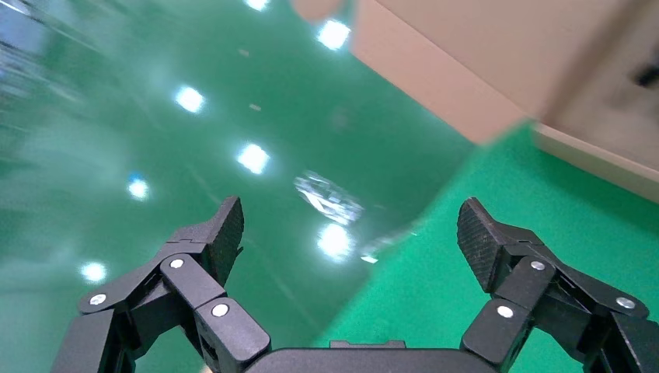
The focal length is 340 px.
In this image, is the surface at (451, 273) over 0.6 meters away from the camera? Return a boolean.
Answer: false
In this image, is the surface at (619, 85) over 0.6 meters away from the camera? Return a boolean.
Answer: false
In this image, is the surface at (611, 257) over 0.1 meters away from the camera? Return a boolean.
Answer: true
